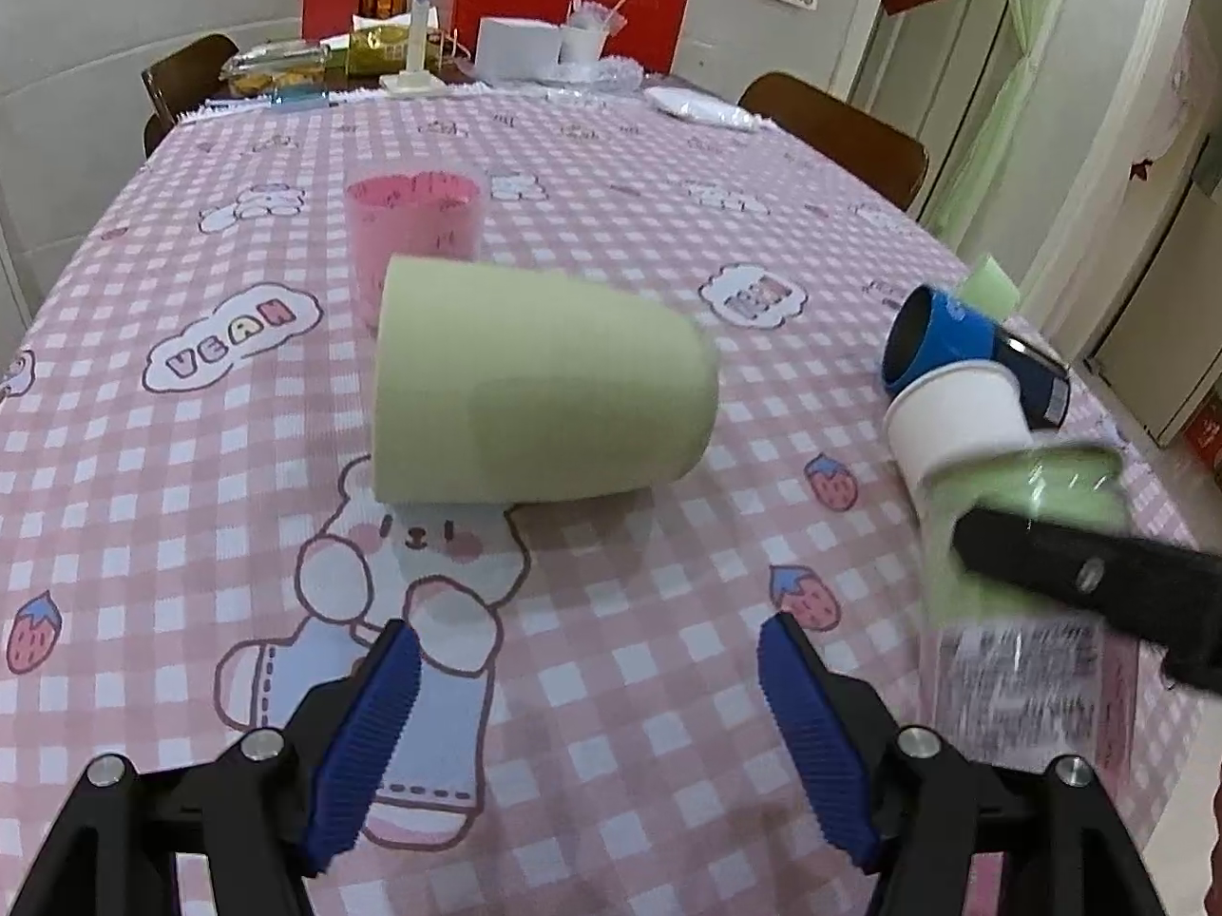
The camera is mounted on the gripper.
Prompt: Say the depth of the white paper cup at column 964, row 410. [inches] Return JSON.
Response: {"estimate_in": 8.0}

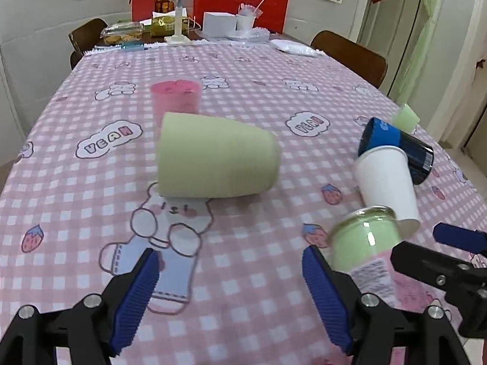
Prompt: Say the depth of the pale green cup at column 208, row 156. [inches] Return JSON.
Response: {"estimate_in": 7.7}

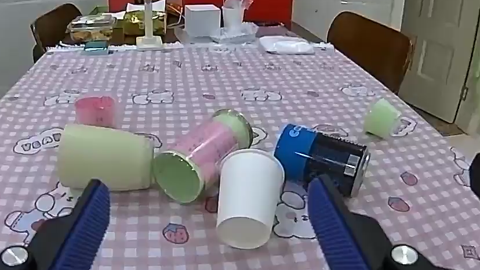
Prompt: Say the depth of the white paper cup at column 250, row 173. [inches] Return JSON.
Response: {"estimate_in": 14.1}

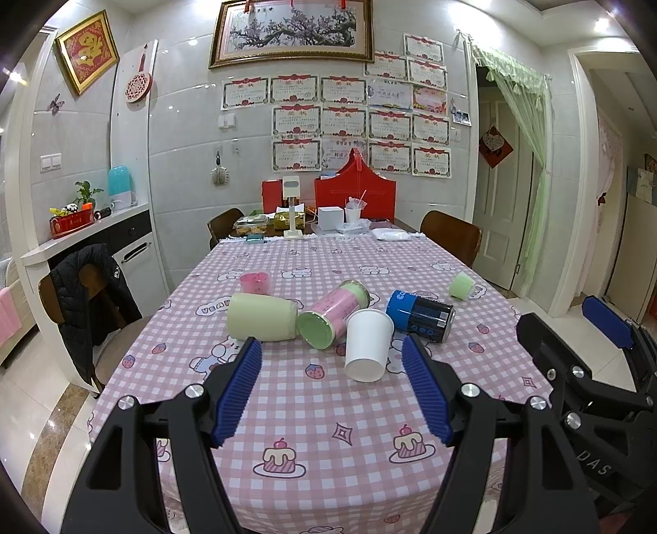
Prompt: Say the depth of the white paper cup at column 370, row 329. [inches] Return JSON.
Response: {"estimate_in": 13.4}

